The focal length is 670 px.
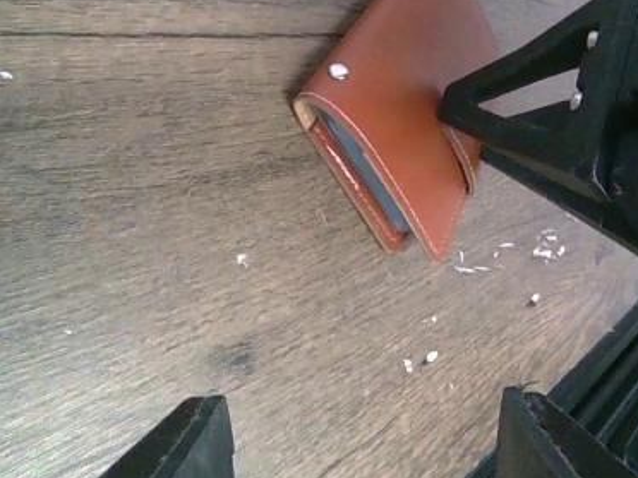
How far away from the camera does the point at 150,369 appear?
17.2 cm

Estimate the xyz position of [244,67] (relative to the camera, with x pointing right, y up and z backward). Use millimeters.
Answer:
(-22, 51, -199)

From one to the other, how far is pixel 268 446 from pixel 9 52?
124 millimetres

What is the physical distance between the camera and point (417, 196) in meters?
0.230

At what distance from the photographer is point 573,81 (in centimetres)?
38.3

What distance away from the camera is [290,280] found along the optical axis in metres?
0.208

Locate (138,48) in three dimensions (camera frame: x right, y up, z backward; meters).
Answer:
(-0.047, 0.049, -0.173)

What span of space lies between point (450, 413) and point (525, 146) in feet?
0.380

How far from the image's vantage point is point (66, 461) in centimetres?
15.6

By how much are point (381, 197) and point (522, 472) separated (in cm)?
15.5

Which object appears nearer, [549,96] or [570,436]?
[570,436]

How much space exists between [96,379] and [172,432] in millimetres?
88

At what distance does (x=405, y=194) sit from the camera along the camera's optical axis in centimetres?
22.5

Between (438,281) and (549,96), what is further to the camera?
(549,96)

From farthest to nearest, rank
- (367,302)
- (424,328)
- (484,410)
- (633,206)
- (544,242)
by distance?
(544,242) → (484,410) → (424,328) → (367,302) → (633,206)

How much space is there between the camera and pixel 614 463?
6.9 cm

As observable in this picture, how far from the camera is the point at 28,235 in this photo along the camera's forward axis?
0.496ft

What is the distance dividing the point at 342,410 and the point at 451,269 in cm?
8.1

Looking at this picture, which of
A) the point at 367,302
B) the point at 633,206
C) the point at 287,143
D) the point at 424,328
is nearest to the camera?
the point at 633,206

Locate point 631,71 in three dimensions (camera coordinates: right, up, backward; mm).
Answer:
(86, 46, -176)

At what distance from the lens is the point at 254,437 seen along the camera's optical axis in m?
0.195

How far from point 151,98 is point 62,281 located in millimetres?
52

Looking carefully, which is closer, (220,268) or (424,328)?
(220,268)
